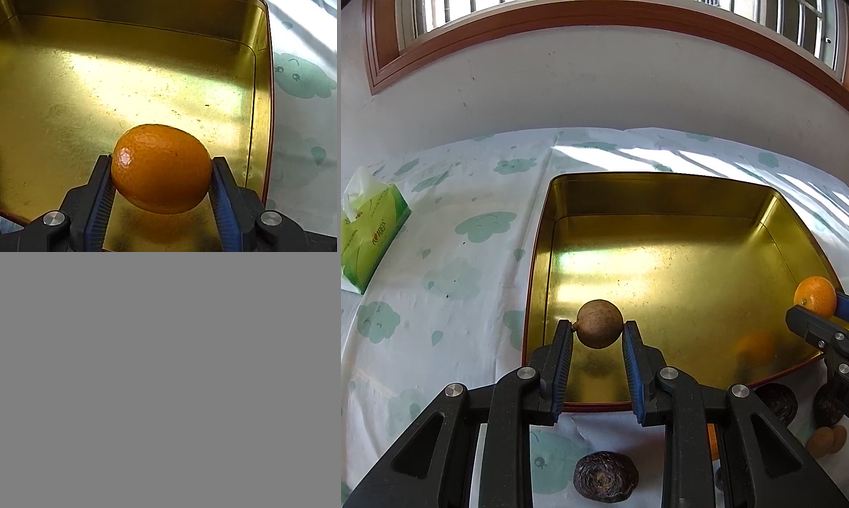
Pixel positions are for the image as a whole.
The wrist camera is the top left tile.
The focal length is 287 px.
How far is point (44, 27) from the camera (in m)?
0.242
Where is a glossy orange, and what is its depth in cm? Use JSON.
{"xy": [161, 168], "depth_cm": 9.6}
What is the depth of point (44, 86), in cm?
20.0
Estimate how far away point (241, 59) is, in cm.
21.4
